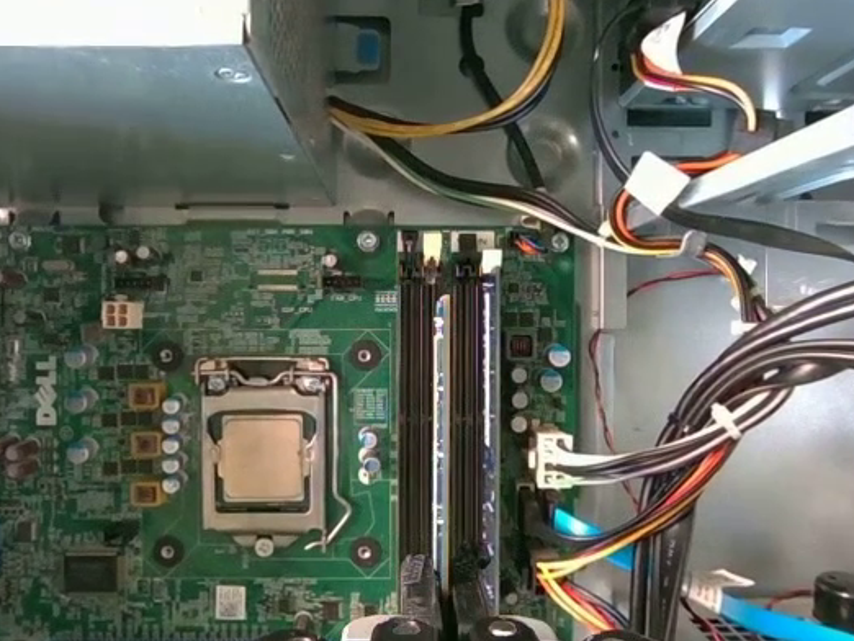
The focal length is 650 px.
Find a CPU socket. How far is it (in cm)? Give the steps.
Position in the image: (267, 409)
Edges: (266, 358), (266, 537)
Apparent size = 537 - 358 = 179 px
Real size ≈ 6.7 cm
Depth = focal length * real size / apparent size = 650 * 6.7 / 179 = 24.3 cm
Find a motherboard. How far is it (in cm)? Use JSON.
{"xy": [220, 419], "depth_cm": 24.2}
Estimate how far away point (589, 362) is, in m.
0.257
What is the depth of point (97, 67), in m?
0.114
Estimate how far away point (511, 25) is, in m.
0.258
